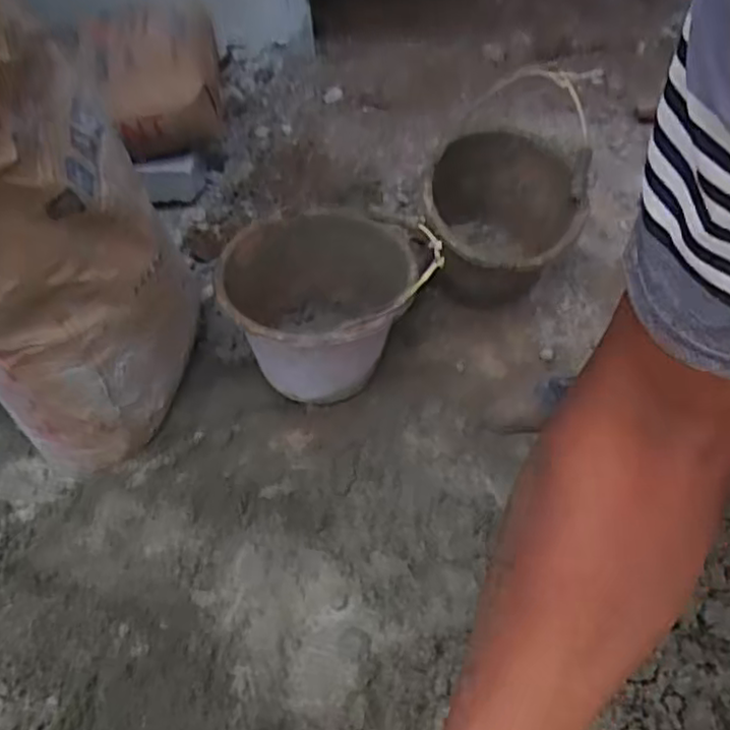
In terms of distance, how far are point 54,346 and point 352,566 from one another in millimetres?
468

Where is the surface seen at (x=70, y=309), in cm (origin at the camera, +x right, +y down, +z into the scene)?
(-32.4, -6.1, 78.9)

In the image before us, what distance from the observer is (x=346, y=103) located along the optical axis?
155.8 cm

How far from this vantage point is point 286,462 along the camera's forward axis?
1.055 m

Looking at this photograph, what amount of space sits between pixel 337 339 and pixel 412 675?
1.389ft

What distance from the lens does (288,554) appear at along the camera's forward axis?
972mm

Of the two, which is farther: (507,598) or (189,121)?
(189,121)

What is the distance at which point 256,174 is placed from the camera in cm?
142.4

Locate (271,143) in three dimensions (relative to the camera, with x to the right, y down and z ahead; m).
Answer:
(-0.198, -0.471, 1.524)

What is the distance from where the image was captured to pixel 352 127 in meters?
1.505

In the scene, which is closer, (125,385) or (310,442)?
(125,385)

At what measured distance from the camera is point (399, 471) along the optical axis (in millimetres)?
1076

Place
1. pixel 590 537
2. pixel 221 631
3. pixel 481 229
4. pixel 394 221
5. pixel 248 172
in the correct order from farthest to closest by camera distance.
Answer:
pixel 248 172 > pixel 481 229 > pixel 394 221 > pixel 221 631 > pixel 590 537

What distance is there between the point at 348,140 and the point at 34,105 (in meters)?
0.879

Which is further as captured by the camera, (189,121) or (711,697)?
(189,121)

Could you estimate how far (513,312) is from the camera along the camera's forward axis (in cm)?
121.2

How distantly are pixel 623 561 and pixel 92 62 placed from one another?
4.719 feet

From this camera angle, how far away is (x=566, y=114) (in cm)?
152.6

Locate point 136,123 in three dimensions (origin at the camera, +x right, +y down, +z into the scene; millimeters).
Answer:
(-412, -436, 1292)

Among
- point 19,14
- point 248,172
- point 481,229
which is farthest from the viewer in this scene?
point 248,172

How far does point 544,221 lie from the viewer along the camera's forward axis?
123.6 cm

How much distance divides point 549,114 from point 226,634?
120.3 cm

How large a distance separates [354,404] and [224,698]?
45.1 centimetres
